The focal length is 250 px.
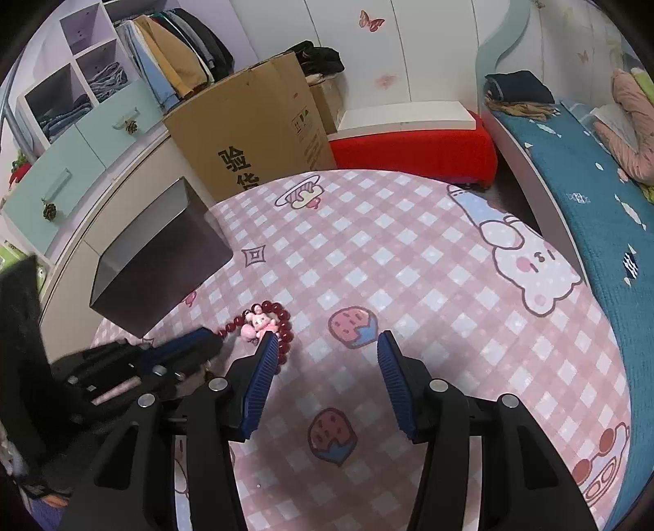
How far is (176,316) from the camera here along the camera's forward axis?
20.6 centimetres

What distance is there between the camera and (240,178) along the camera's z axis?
0.855 meters

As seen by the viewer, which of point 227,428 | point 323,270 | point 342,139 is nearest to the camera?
point 227,428

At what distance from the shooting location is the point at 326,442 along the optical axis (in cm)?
11.6

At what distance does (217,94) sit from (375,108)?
86.8cm

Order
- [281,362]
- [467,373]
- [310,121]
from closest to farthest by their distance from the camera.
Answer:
[467,373] → [281,362] → [310,121]

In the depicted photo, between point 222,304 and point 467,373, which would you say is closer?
point 467,373

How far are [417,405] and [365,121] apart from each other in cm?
123.5

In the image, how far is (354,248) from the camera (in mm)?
186

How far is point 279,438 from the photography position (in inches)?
4.85

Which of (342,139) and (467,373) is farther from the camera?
(342,139)

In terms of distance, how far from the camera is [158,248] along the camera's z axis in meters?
0.173

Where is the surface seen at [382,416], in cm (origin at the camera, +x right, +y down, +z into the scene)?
(2.9, 7.5, 11.7)

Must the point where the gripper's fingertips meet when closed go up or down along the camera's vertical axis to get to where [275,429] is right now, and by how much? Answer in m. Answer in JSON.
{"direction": "down", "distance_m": 0.055}

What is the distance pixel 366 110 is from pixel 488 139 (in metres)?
0.641

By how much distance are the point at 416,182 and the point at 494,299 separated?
126 mm

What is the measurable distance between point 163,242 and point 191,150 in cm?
81.9

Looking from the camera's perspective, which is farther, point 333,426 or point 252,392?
point 333,426

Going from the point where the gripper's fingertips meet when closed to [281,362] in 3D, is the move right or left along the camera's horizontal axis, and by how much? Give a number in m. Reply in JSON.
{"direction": "left", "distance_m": 0.031}

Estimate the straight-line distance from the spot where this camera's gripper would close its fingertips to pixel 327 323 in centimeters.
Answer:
3.0

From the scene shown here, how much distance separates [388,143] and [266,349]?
1106mm

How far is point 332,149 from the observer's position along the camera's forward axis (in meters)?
1.062

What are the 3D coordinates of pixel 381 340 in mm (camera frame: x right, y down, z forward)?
(25, 31, 115)

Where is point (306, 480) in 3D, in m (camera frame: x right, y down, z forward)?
(-0.012, 0.114, 0.104)

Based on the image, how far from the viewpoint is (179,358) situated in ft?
0.411

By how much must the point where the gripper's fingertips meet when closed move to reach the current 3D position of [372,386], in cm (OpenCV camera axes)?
(2.3, 2.5, -0.2)

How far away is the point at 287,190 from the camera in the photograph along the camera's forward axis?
25.8 cm
